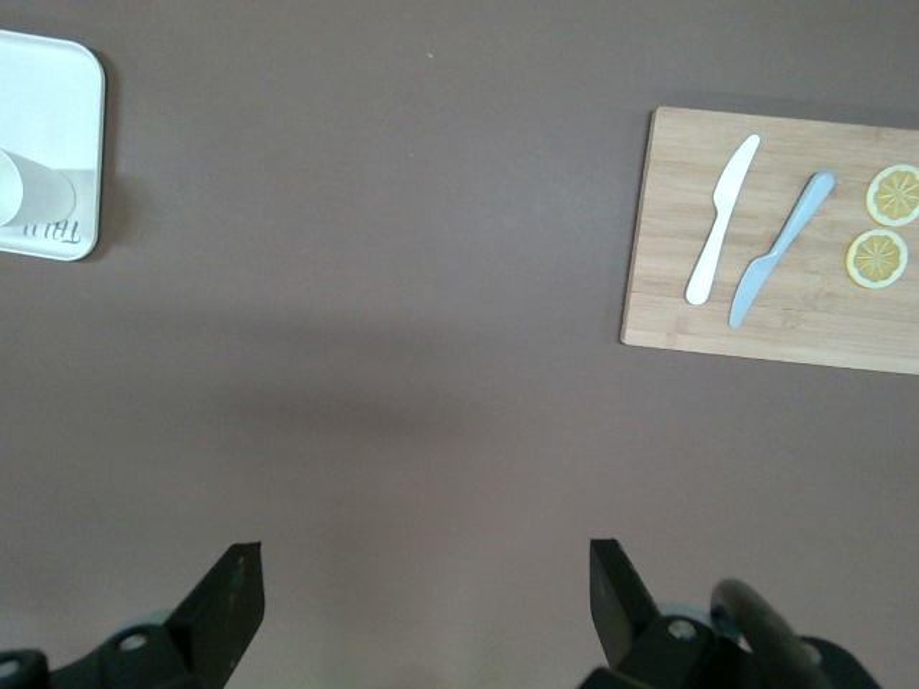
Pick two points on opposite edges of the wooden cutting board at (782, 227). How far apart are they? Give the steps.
Physical size ≈ 23.7 cm
Endpoints: (769, 358), (793, 119)
Apparent size = sqrt((793 - 769)^2 + (358 - 119)^2) = 240 px
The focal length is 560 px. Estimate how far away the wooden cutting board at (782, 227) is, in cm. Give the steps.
Distance from the camera = focal length * physical size / apparent size = 560 * 23.7 / 240 = 55.3 cm
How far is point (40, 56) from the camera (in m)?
0.561
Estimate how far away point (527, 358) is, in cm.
59.8
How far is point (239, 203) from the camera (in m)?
0.584
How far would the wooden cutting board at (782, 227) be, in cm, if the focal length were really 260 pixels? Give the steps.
Distance from the camera = focal length * physical size / apparent size = 260 * 23.7 / 240 = 25.7 cm
